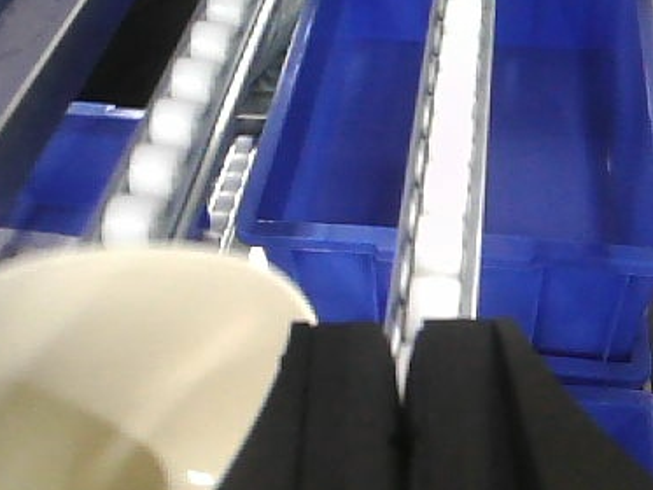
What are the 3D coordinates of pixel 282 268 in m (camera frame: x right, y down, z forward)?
(-0.035, 0.018, 0.719)

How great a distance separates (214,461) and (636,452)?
1.635 ft

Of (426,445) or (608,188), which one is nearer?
(426,445)

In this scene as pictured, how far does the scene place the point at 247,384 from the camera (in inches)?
11.63

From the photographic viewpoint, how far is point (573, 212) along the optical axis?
82.6 centimetres

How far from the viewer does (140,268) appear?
0.271m

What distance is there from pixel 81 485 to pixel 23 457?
2.6 cm

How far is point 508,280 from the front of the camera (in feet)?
2.213

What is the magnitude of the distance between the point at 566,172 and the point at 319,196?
24.9 centimetres

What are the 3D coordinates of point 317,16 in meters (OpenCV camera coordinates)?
(-0.010, -0.232, 0.874)

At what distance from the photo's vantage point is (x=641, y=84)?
0.784 meters

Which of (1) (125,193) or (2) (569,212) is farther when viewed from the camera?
(2) (569,212)

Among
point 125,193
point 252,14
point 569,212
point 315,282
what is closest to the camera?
point 125,193

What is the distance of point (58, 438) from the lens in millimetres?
302

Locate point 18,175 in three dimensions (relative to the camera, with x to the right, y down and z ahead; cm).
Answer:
(-15.3, -3.6, 45.4)

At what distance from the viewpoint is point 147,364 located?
30.0cm

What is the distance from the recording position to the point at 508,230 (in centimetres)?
82.3

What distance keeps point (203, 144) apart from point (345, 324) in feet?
1.207

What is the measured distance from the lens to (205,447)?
0.316m

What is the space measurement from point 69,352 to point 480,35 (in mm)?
307

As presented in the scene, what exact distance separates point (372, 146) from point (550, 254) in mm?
316

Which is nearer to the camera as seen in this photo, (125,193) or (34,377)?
(34,377)

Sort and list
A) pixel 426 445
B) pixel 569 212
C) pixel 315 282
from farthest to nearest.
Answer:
pixel 569 212, pixel 315 282, pixel 426 445
